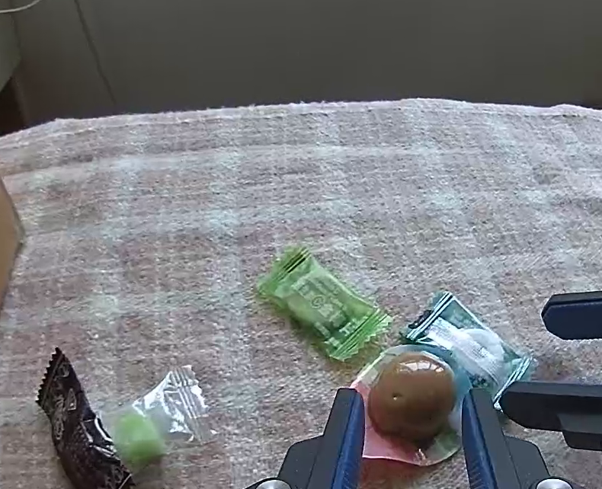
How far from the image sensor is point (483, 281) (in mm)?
176

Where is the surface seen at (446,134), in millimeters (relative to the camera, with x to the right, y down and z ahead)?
(75, -60, 235)

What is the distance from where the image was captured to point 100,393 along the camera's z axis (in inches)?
5.70

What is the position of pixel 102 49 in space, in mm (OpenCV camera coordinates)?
(-291, -270, 575)

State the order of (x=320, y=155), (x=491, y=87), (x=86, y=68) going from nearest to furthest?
(x=320, y=155) → (x=86, y=68) → (x=491, y=87)

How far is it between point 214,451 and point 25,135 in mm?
210

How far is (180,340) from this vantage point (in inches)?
6.23

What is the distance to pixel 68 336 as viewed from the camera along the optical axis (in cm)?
15.8

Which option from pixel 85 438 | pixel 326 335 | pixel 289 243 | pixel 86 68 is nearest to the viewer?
pixel 85 438

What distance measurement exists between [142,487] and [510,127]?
252 mm

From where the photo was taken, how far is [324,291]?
0.17m

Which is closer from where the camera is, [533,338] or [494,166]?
[533,338]

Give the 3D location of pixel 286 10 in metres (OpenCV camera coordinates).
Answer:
(-0.034, -0.311, 0.572)

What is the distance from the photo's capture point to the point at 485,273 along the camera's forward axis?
17.8 cm

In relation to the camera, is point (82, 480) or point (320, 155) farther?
point (320, 155)

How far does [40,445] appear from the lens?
131 millimetres

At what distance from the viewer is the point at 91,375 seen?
0.489 feet

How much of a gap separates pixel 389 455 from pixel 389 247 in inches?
3.35

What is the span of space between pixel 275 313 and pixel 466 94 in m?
0.66

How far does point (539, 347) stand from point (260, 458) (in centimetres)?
10.9

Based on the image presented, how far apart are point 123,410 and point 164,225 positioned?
3.23 inches

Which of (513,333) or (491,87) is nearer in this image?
(513,333)

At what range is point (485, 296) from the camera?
0.17m
